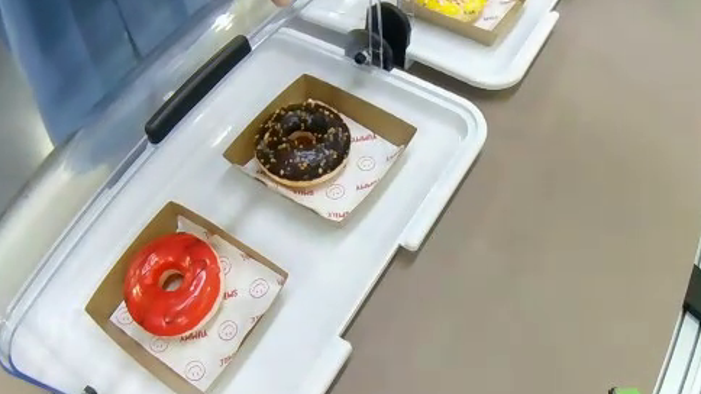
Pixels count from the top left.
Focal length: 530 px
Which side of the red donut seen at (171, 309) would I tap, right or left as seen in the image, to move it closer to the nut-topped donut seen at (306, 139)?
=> left
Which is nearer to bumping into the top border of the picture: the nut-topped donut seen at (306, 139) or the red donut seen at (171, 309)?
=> the nut-topped donut
